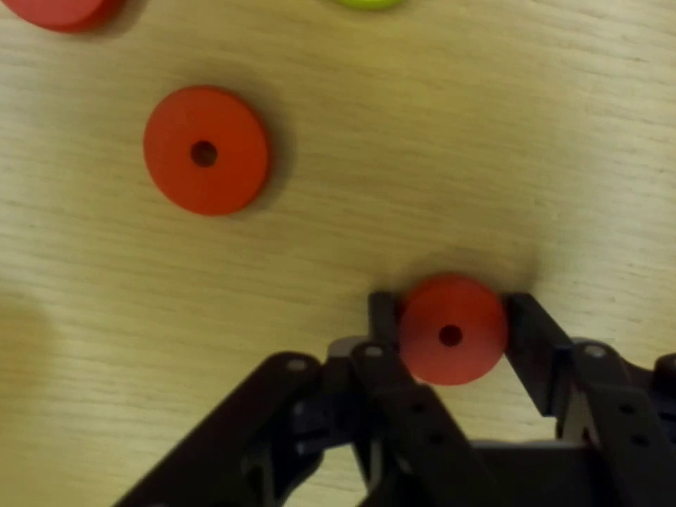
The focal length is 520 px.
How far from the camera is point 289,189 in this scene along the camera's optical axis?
161mm

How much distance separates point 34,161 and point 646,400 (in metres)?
0.174

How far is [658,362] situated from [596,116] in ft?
0.241

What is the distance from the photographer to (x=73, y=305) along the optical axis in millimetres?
175

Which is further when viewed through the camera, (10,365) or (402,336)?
(10,365)

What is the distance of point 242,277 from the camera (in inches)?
6.68

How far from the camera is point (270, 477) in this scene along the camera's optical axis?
103 mm

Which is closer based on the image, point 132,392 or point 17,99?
point 17,99

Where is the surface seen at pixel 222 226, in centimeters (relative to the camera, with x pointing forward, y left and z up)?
(16.5, 3.7, 0.9)

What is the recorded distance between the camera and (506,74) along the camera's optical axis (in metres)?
0.148

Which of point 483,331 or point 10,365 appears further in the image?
point 10,365

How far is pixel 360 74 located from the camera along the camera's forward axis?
150 millimetres

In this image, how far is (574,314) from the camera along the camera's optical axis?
0.168 meters

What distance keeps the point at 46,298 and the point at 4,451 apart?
2.57 inches

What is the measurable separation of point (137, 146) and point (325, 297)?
0.244ft

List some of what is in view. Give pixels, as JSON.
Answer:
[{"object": "orange ring", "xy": [453, 315]}]

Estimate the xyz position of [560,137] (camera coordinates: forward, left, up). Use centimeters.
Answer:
(15.2, -6.6, 3.5)

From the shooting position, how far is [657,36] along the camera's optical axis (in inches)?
5.63
